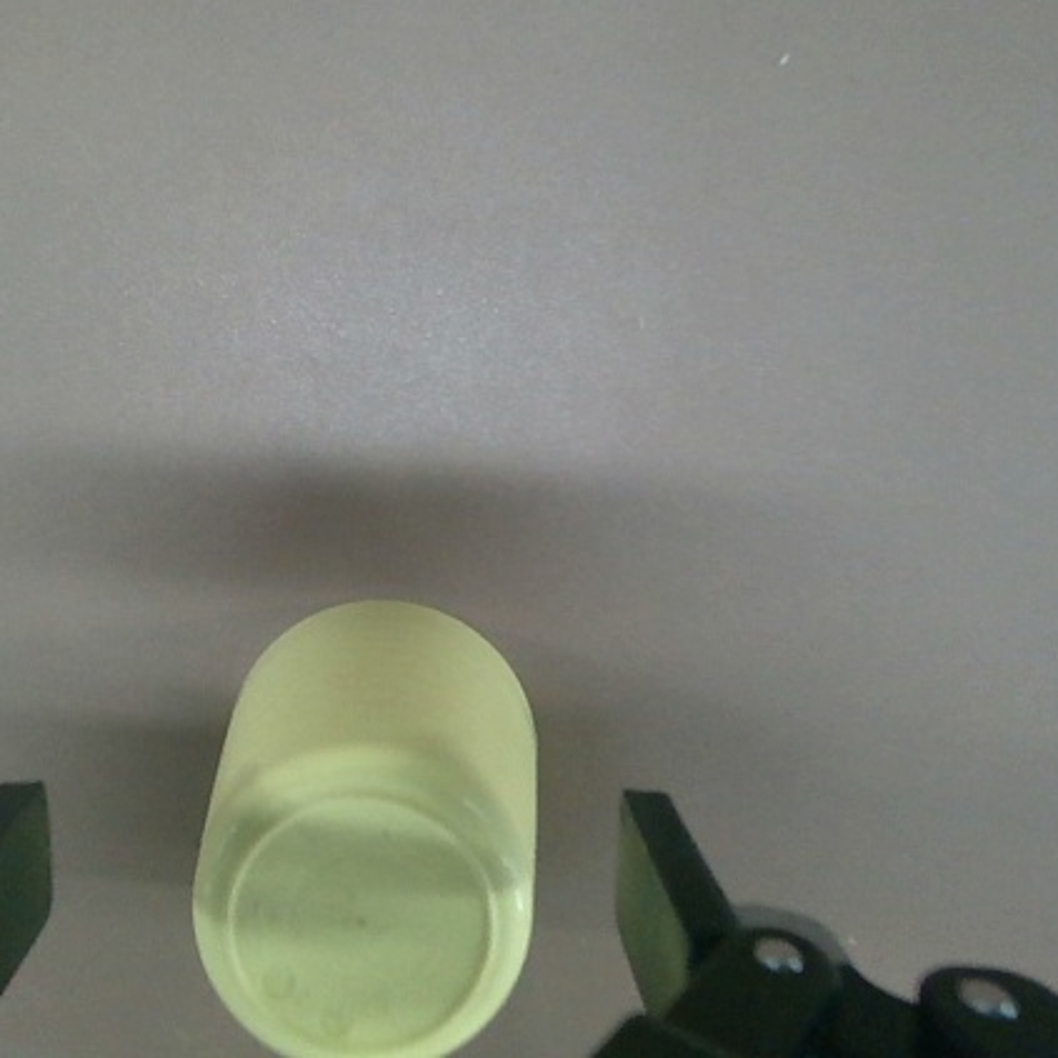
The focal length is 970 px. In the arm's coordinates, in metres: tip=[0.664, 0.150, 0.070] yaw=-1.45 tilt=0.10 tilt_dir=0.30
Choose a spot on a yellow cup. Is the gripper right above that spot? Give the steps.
Yellow cup: pixel (363, 876)
Where the gripper would land: (342, 813)
Offset right in the image: about 0.004 m
Offset up in the image: about -0.008 m
Image right, in the arm's axes = (cos(yaw), sin(yaw)) = (cos(-1.45), sin(-1.45)) = (0.121, -0.993)
Image up, in the arm's axes = (-sin(yaw), cos(yaw)) = (0.993, 0.121)
Move = offset right * image right + offset up * image up = 0.004 * (0.121, -0.993) + (-0.008) * (0.993, 0.121) = (-0.007, -0.005) m
Goal = tip + move = (0.664, 0.150) + (-0.007, -0.005) = (0.657, 0.145) m
Distance to move = sqrt((-0.007)^2 + (-0.005)^2) = 0.009 m
Lined up (within 0.02 m)? 0.009 < 0.02, so yes
